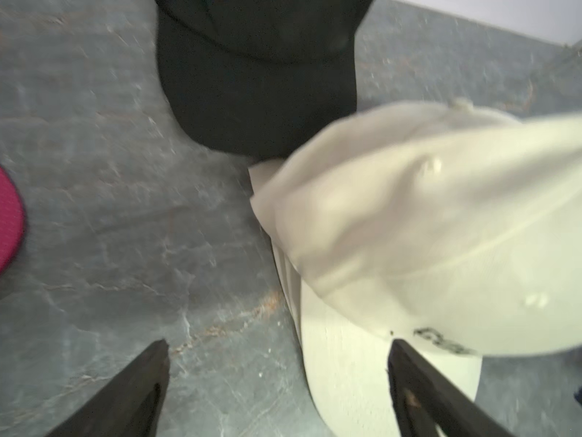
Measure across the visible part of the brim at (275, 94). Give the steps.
Physical size: about 17.6 cm
Edge pixels: (159, 74), (356, 108)
Apparent size = sqrt((356 - 159)^2 + (108 - 74)^2) = 200 px
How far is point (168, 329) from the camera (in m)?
0.17
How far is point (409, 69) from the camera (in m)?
0.31
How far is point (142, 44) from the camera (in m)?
0.22
